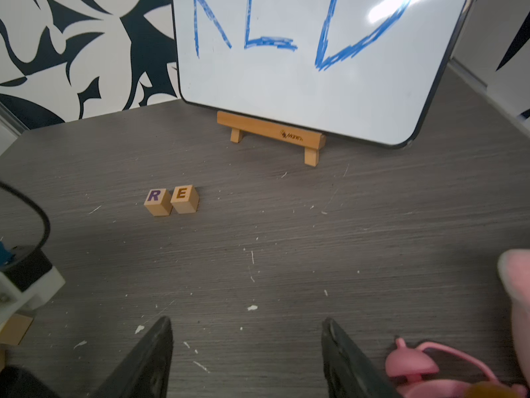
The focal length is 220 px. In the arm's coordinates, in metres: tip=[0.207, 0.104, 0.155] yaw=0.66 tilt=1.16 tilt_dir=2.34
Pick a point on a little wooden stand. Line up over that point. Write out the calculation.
Little wooden stand: at (301, 137)
Spot straight below the gripper: (293, 365)
Gap right in the image ~ 0.041 m
Gap up in the image ~ 0.239 m
Image right, in the arm's axes = (cos(yaw), sin(yaw)) = (cos(0.66), sin(0.66)) = (0.790, 0.613)
Image up, in the arm's axes = (-sin(yaw), cos(yaw)) = (-0.613, 0.790)
Move = gap right * image right + gap up * image up = 0.041 * (0.790, 0.613) + 0.239 * (-0.613, 0.790) = (-0.114, 0.214) m
Goal = tip + move = (0.207, 0.104) + (-0.114, 0.214) = (0.093, 0.318) m
Distance to move = sqrt((-0.114)**2 + 0.214**2) = 0.242 m
Already lined up (within 0.02 m)? 0.242 >= 0.02, so no
